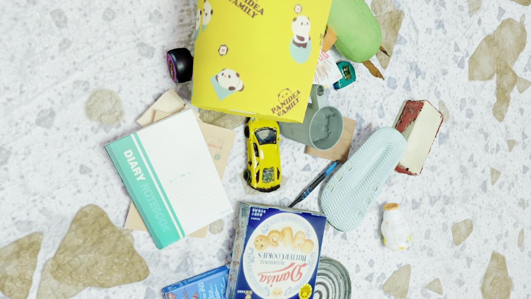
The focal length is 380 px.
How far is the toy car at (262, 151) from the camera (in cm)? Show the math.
Opposite edges: (262, 118), (261, 192)
Physical size ≈ 14.0 cm
Apparent size = √((262 - 261)² + (192 - 118)²) = 74 px
Depth = focal length · physical size / apparent size = 380 · 14.0 / 74 = 71.9 cm
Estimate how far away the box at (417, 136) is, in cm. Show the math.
Opposite edges: (427, 100), (396, 171)
Physical size ≈ 18.0 cm
Apparent size = √((427 - 396)² + (171 - 100)²) = 77 px
Depth = focal length · physical size / apparent size = 380 · 18.0 / 77 = 88.8 cm
